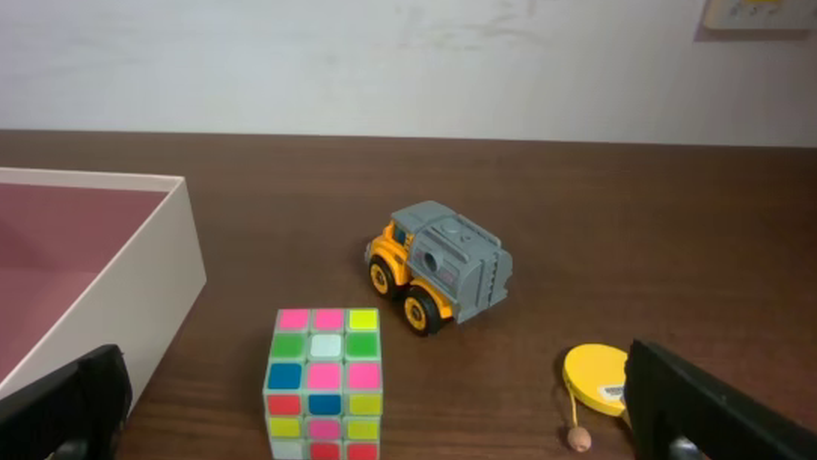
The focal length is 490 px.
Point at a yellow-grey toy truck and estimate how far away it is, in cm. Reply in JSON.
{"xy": [439, 261], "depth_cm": 30.4}
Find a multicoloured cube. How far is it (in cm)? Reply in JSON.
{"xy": [323, 382], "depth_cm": 23.1}
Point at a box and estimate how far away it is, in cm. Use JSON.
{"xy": [44, 264], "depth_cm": 37.9}
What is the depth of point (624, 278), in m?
0.382
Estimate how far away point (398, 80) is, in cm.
59.6
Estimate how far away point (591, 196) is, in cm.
49.5
